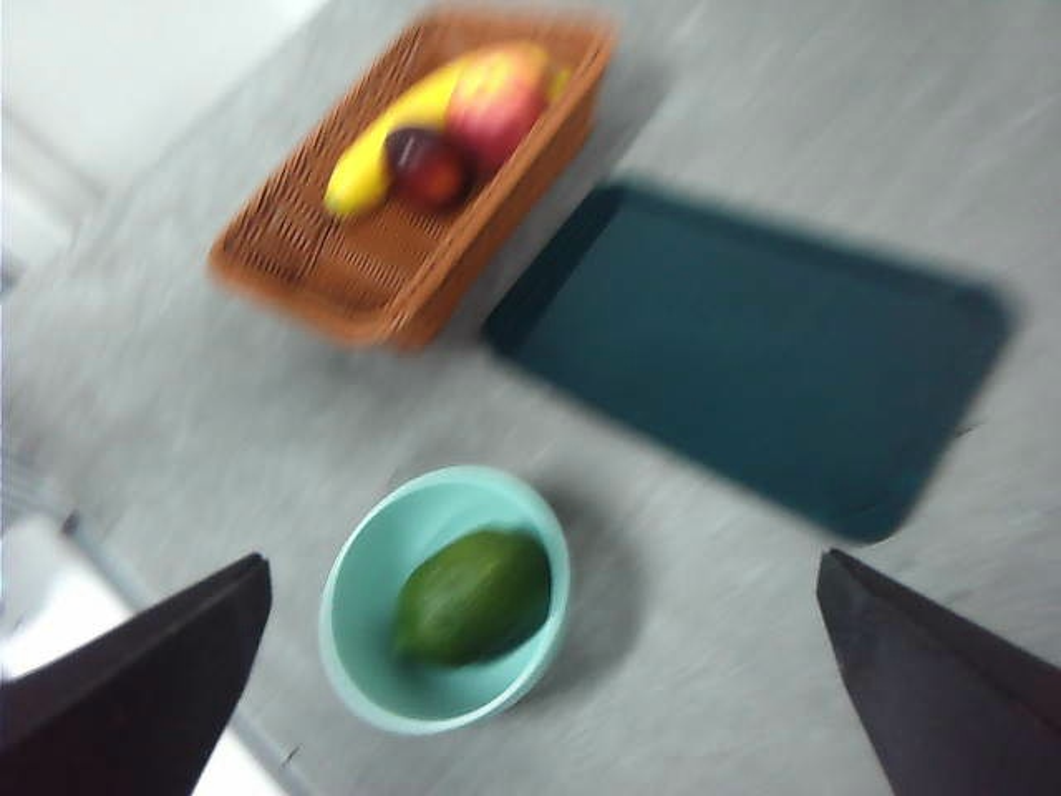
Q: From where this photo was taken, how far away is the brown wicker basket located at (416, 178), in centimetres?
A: Around 51.8 centimetres.
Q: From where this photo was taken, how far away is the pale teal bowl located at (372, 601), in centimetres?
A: Around 37.4 centimetres.
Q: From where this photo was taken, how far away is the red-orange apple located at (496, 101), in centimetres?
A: Around 50.4 centimetres.
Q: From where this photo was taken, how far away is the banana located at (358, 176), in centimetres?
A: Around 55.0 centimetres.
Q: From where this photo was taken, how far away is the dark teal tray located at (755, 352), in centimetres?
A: Around 42.1 centimetres.
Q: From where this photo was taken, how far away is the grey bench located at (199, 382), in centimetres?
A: Around 55.5 centimetres.
